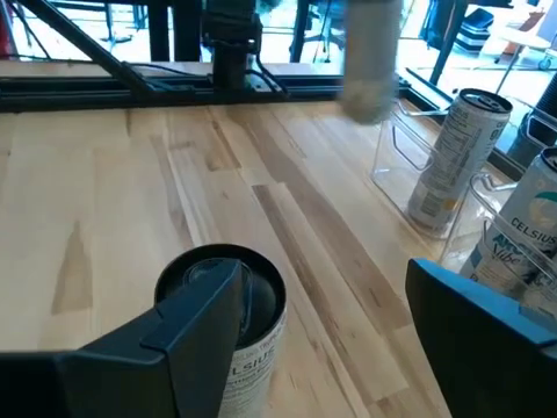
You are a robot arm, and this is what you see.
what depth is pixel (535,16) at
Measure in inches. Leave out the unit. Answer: 133.6
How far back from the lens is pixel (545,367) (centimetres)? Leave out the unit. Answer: 5.4
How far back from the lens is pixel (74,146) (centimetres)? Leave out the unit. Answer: 48.8
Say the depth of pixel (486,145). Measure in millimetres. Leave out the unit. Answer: 360
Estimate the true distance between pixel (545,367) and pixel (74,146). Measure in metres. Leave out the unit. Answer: 0.535
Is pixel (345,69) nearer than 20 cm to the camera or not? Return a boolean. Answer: false
